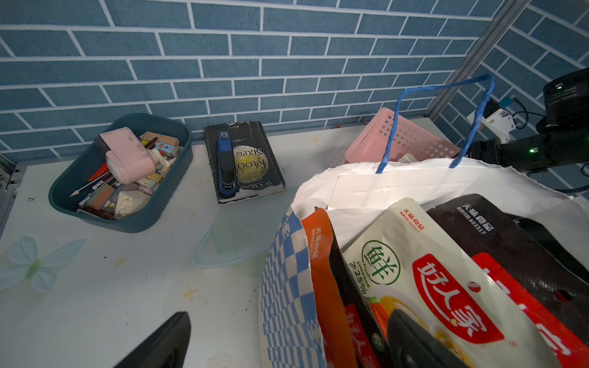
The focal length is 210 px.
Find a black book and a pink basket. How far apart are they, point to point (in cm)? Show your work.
Black book: pixel (260, 180), depth: about 45.5 cm
Pink basket: pixel (414, 141), depth: about 51.9 cm
Difference across the image: about 39.1 cm
Depth difference = 51.9 - 45.5 = 6.4 cm
Straight-line distance = sqrt(difference across the image^2 + depth difference^2) = sqrt(39.1^2 + 6.4^2) = 39.6 cm
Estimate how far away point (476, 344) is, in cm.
17.7
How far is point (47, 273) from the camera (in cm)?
32.8
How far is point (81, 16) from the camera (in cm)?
31.4
